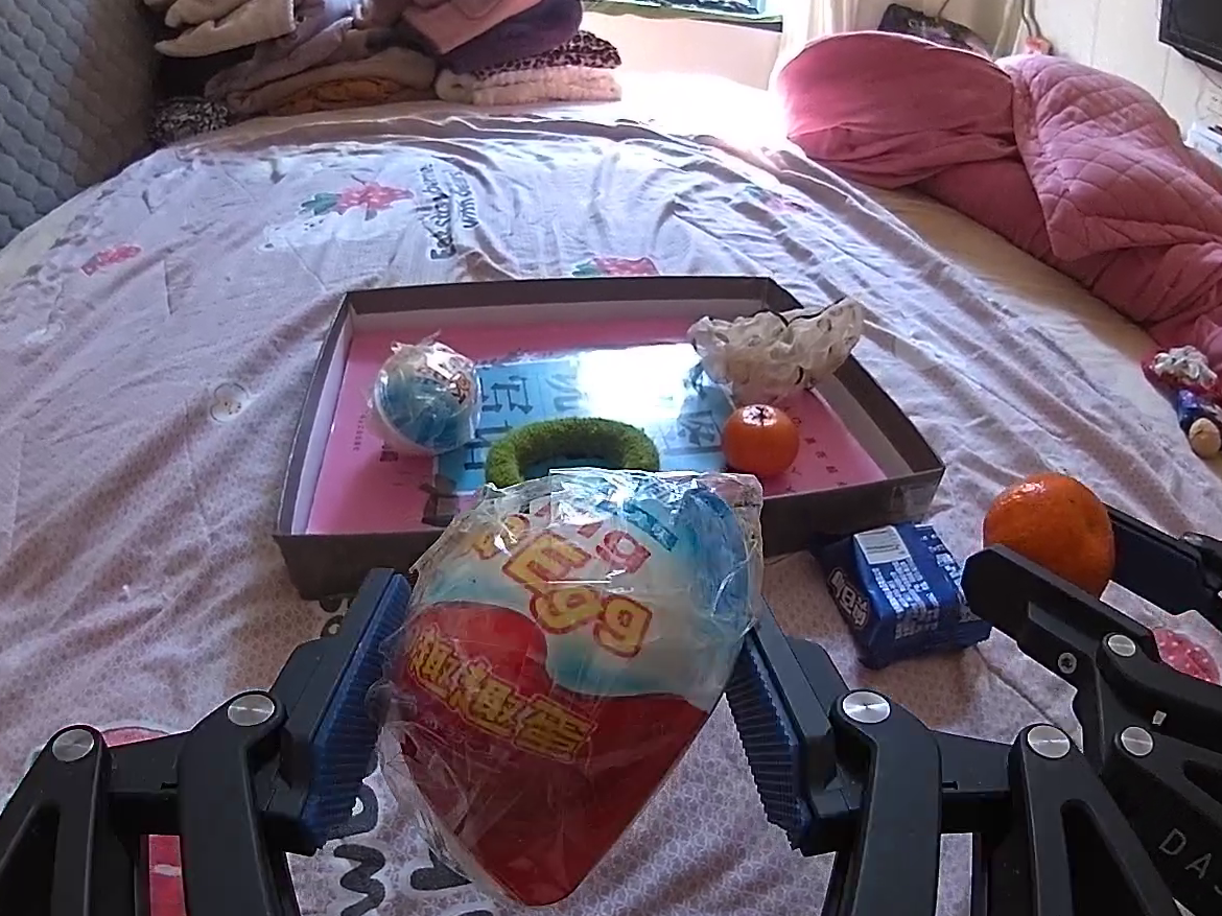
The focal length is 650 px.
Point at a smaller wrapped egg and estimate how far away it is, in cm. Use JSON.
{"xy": [423, 396], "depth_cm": 28.0}
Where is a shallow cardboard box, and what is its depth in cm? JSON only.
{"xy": [878, 421], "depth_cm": 32.6}
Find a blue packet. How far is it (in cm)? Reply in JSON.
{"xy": [905, 591], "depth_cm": 22.2}
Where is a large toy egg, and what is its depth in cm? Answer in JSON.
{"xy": [576, 682], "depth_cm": 7.7}
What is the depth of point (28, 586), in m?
0.22
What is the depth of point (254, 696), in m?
0.07
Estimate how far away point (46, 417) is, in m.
0.31
